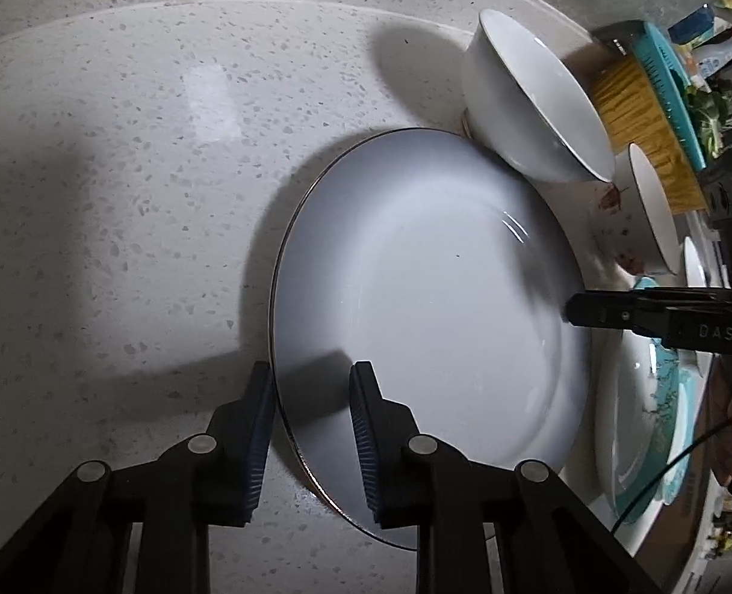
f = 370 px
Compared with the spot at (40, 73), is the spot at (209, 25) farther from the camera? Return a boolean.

True

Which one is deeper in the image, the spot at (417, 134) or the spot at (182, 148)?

The spot at (417, 134).

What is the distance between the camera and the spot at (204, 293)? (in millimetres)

138 mm.

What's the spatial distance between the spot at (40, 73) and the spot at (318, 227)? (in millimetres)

170 mm.

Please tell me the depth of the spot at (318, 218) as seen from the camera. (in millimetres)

151 mm.

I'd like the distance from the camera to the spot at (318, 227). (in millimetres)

151 mm.

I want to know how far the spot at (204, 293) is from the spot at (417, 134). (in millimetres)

132 mm.

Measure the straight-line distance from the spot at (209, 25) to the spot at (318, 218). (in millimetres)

139 mm.

